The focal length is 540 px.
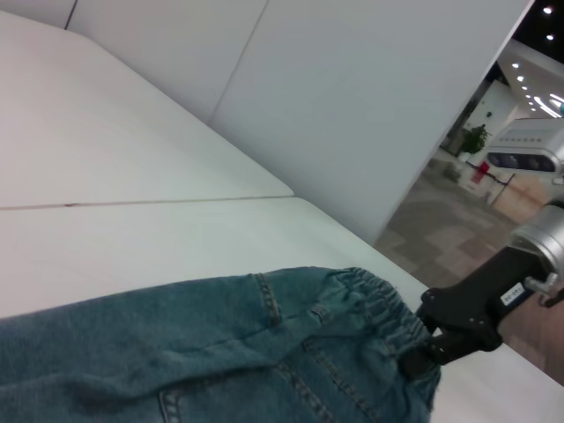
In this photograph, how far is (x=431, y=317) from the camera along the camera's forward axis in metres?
0.488

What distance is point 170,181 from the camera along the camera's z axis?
26.13 inches

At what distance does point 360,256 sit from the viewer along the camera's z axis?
784 mm

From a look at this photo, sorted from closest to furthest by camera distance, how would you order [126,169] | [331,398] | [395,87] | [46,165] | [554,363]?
1. [331,398]
2. [46,165]
3. [126,169]
4. [395,87]
5. [554,363]

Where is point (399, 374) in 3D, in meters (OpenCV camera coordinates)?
(0.104, 0.135, 0.456)

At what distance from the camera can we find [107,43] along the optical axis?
1.113 metres

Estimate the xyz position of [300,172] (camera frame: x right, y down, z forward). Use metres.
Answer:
(0.041, -0.074, 0.943)

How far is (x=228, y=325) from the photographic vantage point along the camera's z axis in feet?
1.405

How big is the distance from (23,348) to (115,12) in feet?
3.096

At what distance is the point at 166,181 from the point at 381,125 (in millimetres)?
386

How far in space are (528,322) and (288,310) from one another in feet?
9.952

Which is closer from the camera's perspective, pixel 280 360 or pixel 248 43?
pixel 280 360

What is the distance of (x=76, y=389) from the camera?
0.303 metres

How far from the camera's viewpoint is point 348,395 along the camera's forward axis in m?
0.418

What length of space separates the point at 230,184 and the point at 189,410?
47.2 centimetres

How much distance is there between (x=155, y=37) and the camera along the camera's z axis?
105.7cm

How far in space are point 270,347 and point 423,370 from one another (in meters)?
0.135

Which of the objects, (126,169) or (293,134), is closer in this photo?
(126,169)

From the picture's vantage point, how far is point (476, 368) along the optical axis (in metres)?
0.636

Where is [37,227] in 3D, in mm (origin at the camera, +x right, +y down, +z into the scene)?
(-192, 11, 436)

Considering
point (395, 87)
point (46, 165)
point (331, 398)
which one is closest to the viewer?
point (331, 398)

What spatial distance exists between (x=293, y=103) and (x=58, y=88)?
0.380 meters

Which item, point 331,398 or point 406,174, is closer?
point 331,398
